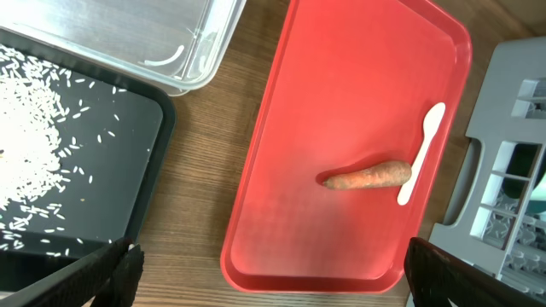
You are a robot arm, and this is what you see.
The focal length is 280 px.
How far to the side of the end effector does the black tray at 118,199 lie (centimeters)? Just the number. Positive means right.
-14.7
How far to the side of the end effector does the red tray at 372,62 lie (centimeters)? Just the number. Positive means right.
12.6
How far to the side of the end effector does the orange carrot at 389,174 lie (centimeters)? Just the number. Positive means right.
14.9
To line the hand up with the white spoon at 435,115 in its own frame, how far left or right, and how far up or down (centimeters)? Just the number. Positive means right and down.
(23.4, 5.2)
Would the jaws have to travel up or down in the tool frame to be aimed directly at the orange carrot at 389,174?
down
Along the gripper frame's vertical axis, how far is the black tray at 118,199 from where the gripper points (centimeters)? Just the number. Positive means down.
8.1
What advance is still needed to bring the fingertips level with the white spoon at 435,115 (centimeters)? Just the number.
31.1
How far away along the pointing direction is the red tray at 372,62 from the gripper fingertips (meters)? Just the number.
0.296
